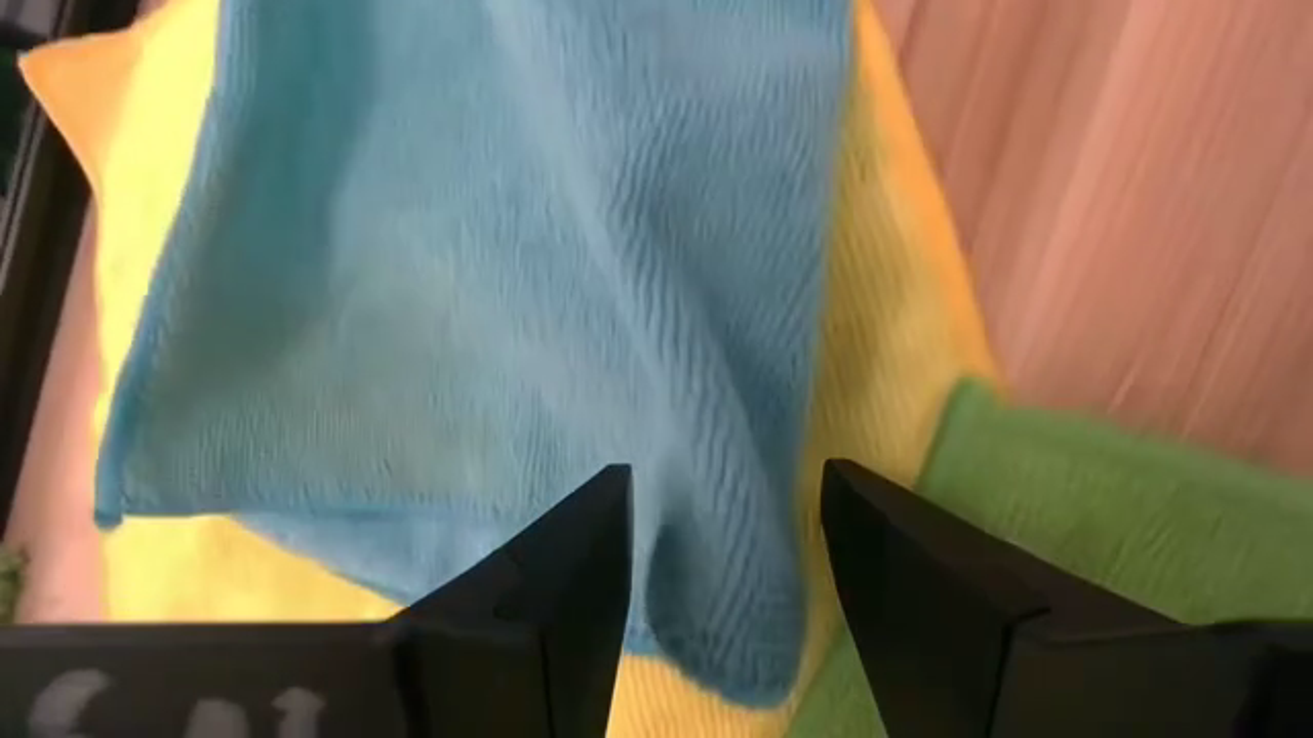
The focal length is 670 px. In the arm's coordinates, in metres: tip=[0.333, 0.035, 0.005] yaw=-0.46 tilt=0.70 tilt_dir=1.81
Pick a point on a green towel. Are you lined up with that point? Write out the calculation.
Green towel: at (1174, 523)
Where the gripper would land if lowered vertically: (724, 492)
Gap right in the image ≈ 0.061 m
Gap up in the image ≈ -0.004 m
Image right, in the arm's axes = (cos(yaw), sin(yaw)) = (cos(-0.46), sin(-0.46)) = (0.896, -0.444)
Image up, in the arm's axes = (-sin(yaw), cos(yaw)) = (0.444, 0.896)
Move = gap right × image right + gap up × image up = 0.061 × (0.896, -0.444) + (-0.004) × (0.444, 0.896) = (0.053, -0.031) m
New position = tip + move = (0.333, 0.035) + (0.053, -0.031) = (0.386, 0.004) m
Length of the move = √(0.053² + (-0.031)²) = 0.061 m
Lined up (within 0.02 m)? 0.061 ≥ 0.02, so no
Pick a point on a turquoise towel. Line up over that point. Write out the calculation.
Turquoise towel: at (485, 285)
Where the gripper would land if lowered vertically: (724, 492)
Gap right in the image ≈ -0.059 m
Gap up in the image ≈ 0.045 m
Image right, in the arm's axes = (cos(yaw), sin(yaw)) = (cos(-0.46), sin(-0.46)) = (0.896, -0.444)
Image up, in the arm's axes = (-sin(yaw), cos(yaw)) = (0.444, 0.896)
Move = gap right × image right + gap up × image up = -0.059 × (0.896, -0.444) + 0.045 × (0.444, 0.896) = (-0.033, 0.067) m
New position = tip + move = (0.333, 0.035) + (-0.033, 0.067) = (0.300, 0.102) m
Length of the move = √((-0.033)² + 0.067²) = 0.075 m
Lined up before moving (within 0.02 m)? 0.075 ≥ 0.02, so no
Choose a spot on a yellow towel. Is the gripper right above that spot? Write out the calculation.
Yellow towel: at (120, 83)
Where the gripper would land if lowered vertically: (724, 492)
Gap right in the image ≈ -0.264 m
Gap up in the image ≈ 0.162 m
Image right, in the arm's axes = (cos(yaw), sin(yaw)) = (cos(-0.46), sin(-0.46)) = (0.896, -0.444)
Image up, in the arm's axes = (-sin(yaw), cos(yaw)) = (0.444, 0.896)
Move = gap right × image right + gap up × image up = -0.264 × (0.896, -0.444) + 0.162 × (0.444, 0.896) = (-0.165, 0.262) m
New position = tip + move = (0.333, 0.035) + (-0.165, 0.262) = (0.168, 0.297) m
Length of the move = √((-0.165)² + 0.262²) = 0.310 m
Lined up (within 0.02 m)? 0.310 ≥ 0.02, so no
